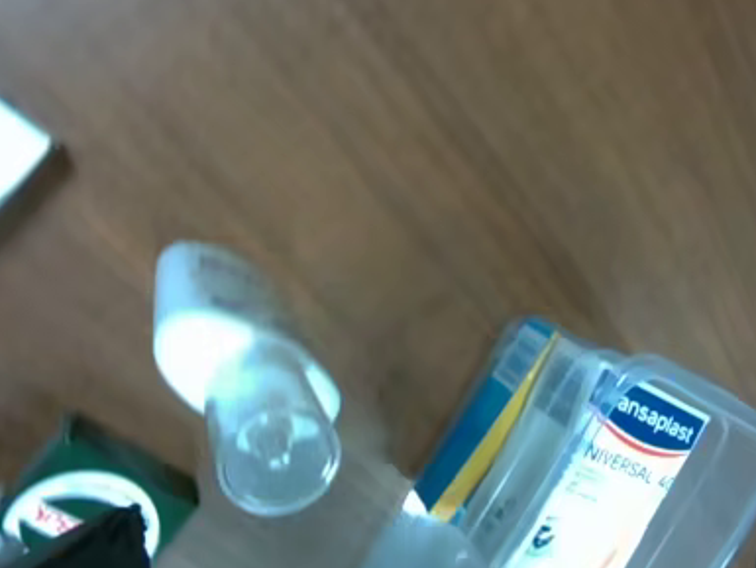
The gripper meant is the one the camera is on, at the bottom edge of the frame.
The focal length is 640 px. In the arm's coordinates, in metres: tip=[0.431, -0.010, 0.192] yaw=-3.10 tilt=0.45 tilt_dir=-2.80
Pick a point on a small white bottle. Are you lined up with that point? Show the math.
Small white bottle: pixel (240, 370)
Spot straight below the gripper: (255, 251)
Error right in the picture: about -0.019 m
Error up in the picture: about -0.008 m
Picture right, in the arm's axes = (cos(yaw), sin(yaw)) = (cos(-3.10), sin(-3.10)) = (-0.999, -0.042)
Picture up, in the arm's axes = (-sin(yaw), cos(yaw)) = (0.042, -0.999)
Move = error right * picture right + error up * picture up = -0.019 * (-0.999, -0.042) + (-0.008) * (0.042, -0.999) = (0.019, 0.009) m
Goal = tip + move = (0.431, -0.010) + (0.019, 0.009) = (0.450, -0.001) m
Length of the move = sqrt(0.019^2 + 0.009^2) = 0.021 m
Lined up (within 0.02 m)? 0.021 >= 0.02, so no
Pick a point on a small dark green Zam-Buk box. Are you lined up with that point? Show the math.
Small dark green Zam-Buk box: pixel (91, 474)
Spot straight below the gripper: (255, 251)
Error right in the picture: about -0.073 m
Error up in the picture: about -0.078 m
Picture right, in the arm's axes = (cos(yaw), sin(yaw)) = (cos(-3.10), sin(-3.10)) = (-0.999, -0.042)
Picture up, in the arm's axes = (-sin(yaw), cos(yaw)) = (0.042, -0.999)
Move = error right * picture right + error up * picture up = -0.073 * (-0.999, -0.042) + (-0.078) * (0.042, -0.999) = (0.070, 0.081) m
Goal = tip + move = (0.431, -0.010) + (0.070, 0.081) = (0.501, 0.071) m
Length of the move = sqrt(0.070^2 + 0.081^2) = 0.107 m
Lined up (within 0.02 m)? 0.107 >= 0.02, so no
